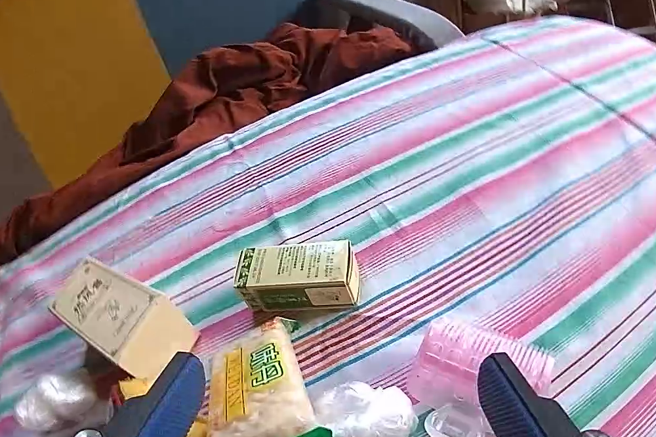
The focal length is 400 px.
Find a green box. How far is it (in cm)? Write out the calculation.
Pixel: (297, 275)
Edges: (234, 283), (358, 274)
Apparent span = √((358 − 234)² + (283 − 274)²) = 124 px
True span ≈ 7.5 cm
Depth = focal length × true span ÷ apparent span = 400 × 7.5 ÷ 124 = 24.2 cm
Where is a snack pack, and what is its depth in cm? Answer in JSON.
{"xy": [258, 396], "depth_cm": 16.8}
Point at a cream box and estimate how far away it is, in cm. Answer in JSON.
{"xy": [120, 317], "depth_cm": 21.3}
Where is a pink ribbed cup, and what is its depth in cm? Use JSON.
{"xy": [454, 363], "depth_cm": 17.5}
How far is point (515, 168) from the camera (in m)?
0.29
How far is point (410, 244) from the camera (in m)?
0.27
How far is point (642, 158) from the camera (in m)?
0.27
